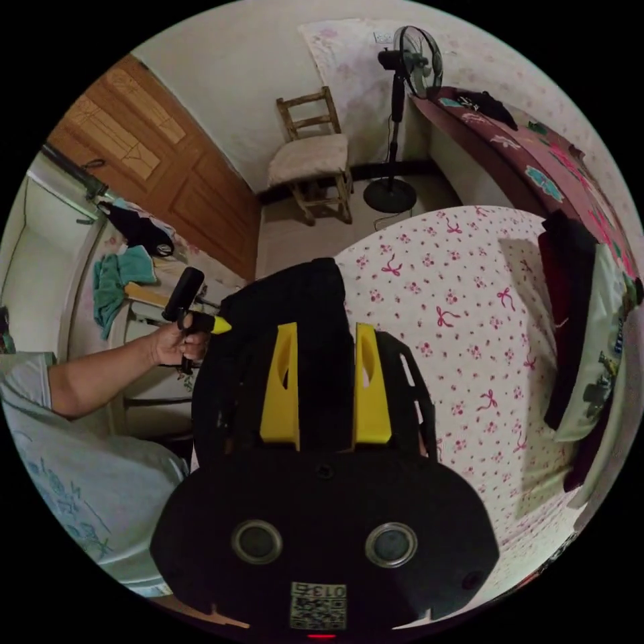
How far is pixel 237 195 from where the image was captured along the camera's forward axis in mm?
1071

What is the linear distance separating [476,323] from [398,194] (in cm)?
129.2

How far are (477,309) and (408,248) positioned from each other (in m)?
0.120

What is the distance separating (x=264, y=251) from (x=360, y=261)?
122.9 cm

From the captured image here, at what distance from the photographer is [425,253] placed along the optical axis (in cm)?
22.0

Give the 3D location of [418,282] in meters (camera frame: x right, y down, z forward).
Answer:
(0.119, -0.055, 0.215)

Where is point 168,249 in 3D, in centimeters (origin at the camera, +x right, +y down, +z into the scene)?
(-50.5, -25.2, 46.3)

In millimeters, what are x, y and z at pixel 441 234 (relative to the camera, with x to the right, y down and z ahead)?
(168, -132, 219)

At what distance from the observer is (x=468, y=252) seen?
203 millimetres

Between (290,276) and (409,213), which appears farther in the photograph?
(409,213)

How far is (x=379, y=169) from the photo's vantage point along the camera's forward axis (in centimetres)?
112.5

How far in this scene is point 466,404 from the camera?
0.169 metres

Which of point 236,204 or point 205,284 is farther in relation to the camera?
point 236,204

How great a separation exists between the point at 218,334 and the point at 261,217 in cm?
151.7

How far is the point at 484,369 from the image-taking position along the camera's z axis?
17.1cm

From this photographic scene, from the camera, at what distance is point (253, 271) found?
122.3 cm

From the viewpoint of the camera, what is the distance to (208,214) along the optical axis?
32.49 inches

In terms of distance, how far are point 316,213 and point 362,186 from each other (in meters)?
0.428

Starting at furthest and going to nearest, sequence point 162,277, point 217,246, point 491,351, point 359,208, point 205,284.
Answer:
point 359,208 → point 217,246 → point 205,284 → point 162,277 → point 491,351

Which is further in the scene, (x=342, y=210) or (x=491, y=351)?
(x=342, y=210)

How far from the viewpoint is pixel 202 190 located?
2.483 ft

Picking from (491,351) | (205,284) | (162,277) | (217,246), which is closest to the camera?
(491,351)

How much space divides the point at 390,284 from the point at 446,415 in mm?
171
